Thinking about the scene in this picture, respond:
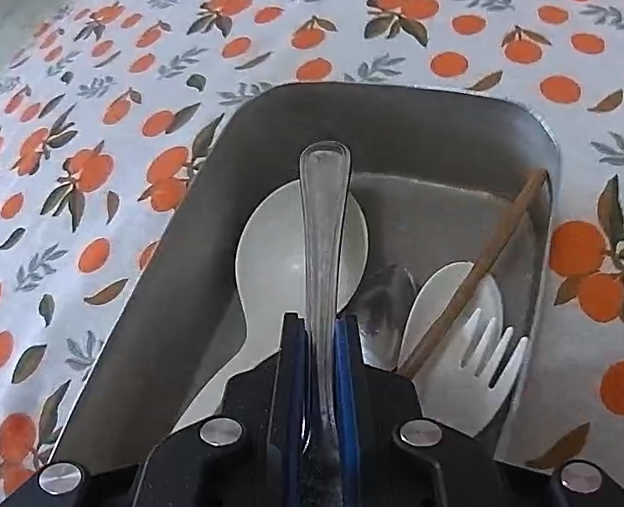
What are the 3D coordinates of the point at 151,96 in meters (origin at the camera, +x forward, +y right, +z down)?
(0.314, -0.105, -0.100)

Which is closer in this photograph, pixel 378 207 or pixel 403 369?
pixel 403 369

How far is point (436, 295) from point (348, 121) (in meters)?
0.079

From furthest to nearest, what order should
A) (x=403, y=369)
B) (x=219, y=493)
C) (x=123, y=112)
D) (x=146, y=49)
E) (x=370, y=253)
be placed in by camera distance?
(x=146, y=49), (x=123, y=112), (x=370, y=253), (x=403, y=369), (x=219, y=493)

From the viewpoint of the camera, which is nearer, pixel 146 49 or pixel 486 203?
pixel 486 203

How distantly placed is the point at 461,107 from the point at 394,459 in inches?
5.21

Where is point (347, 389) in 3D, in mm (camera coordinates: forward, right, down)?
(95, 7, 26)

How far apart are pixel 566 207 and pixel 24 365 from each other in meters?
0.263

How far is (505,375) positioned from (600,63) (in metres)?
0.185

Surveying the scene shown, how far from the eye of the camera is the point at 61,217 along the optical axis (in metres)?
0.276

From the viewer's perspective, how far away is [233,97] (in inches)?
11.39

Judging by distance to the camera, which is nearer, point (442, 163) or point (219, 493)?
point (219, 493)

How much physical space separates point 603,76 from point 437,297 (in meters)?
0.163

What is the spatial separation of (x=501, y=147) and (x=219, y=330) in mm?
131

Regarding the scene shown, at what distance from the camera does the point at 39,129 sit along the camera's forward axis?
0.336 m

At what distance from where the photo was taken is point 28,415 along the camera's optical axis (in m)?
0.212

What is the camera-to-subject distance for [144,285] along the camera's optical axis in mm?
166

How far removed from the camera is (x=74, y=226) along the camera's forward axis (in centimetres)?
27.0

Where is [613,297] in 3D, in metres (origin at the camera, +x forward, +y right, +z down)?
(0.171, 0.113, 0.019)

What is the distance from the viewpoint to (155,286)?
171 mm

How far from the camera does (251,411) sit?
0.296 ft

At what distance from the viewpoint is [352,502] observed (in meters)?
0.073

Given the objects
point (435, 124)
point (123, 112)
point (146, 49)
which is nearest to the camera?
point (435, 124)
